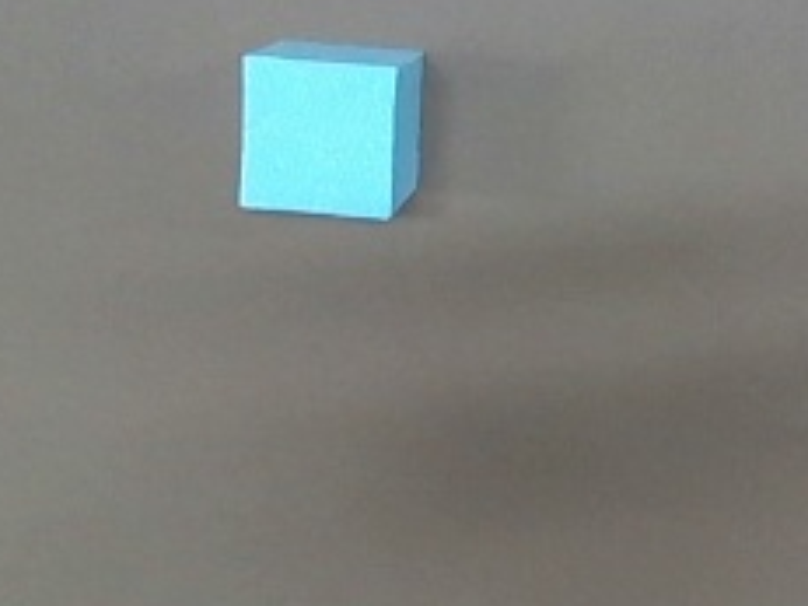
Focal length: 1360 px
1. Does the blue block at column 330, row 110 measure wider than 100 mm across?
no
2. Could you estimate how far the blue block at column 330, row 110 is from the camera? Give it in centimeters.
51.5
